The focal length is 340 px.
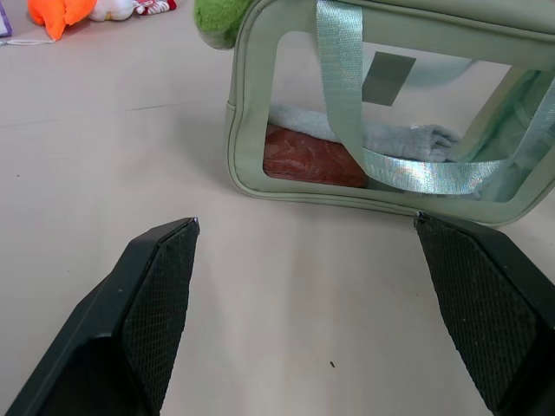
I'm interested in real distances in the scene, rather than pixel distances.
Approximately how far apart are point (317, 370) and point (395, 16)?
190 mm

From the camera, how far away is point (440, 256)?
0.285ft

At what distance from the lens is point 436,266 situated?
3.50 inches

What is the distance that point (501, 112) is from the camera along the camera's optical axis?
25.6 cm

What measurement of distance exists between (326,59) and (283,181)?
99 mm

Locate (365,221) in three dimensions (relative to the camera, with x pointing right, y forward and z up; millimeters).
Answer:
(67, 267, -10)

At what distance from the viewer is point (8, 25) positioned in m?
0.381

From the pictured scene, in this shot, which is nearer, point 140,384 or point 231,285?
point 140,384

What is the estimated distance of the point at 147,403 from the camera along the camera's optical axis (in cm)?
6.4

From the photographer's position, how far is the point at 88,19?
447mm

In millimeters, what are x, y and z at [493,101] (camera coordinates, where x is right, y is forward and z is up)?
(165, 262, 82)

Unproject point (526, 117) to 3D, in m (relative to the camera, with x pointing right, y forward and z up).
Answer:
(0.173, 0.237, 0.063)

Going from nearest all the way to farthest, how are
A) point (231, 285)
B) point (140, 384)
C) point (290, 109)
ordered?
point (140, 384) → point (231, 285) → point (290, 109)

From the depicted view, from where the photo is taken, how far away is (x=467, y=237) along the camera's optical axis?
0.076 meters

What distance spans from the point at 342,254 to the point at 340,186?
0.178ft

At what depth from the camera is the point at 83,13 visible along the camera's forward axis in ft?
1.347

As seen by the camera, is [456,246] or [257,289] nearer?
[456,246]

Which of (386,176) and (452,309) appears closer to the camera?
(452,309)

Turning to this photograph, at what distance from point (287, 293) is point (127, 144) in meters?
0.184

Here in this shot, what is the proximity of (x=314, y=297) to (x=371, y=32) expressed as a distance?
15.5 cm

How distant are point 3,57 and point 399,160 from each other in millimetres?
405

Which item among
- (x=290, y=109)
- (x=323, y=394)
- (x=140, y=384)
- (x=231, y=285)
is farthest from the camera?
(x=290, y=109)

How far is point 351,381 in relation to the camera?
0.583 feet
